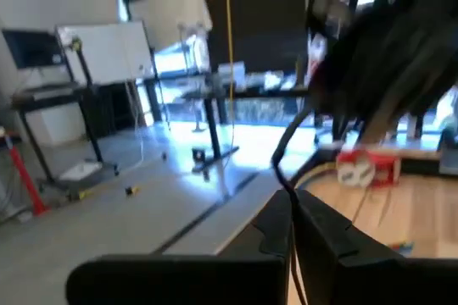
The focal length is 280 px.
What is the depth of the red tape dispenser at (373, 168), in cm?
59.2
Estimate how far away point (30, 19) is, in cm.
337.6
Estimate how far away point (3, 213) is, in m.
2.465
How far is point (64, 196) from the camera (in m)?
2.686
